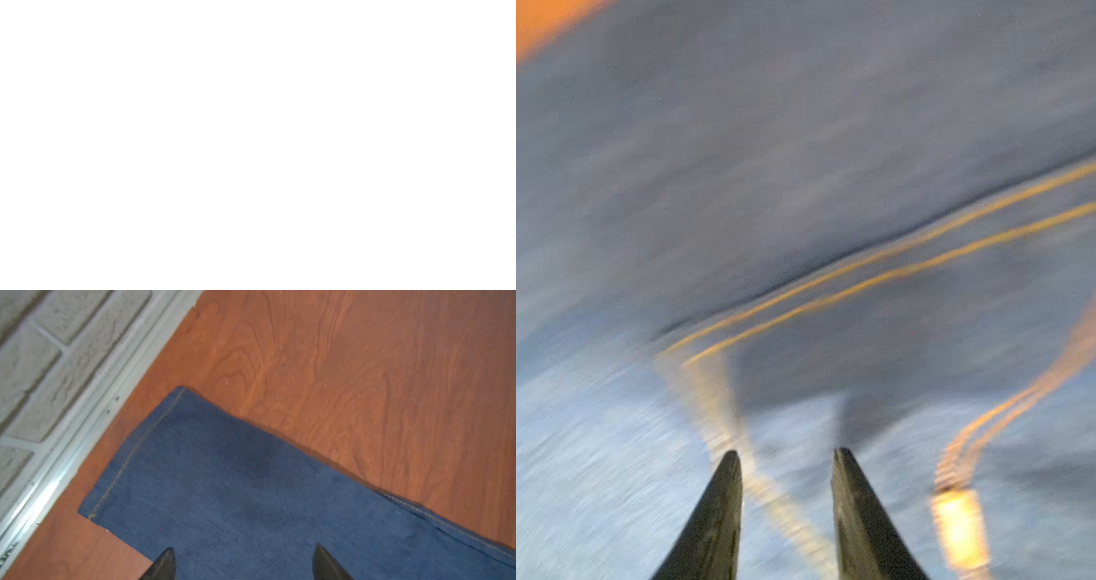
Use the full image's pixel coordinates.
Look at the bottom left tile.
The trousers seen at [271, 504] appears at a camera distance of 207 mm.
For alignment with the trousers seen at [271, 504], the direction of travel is right.
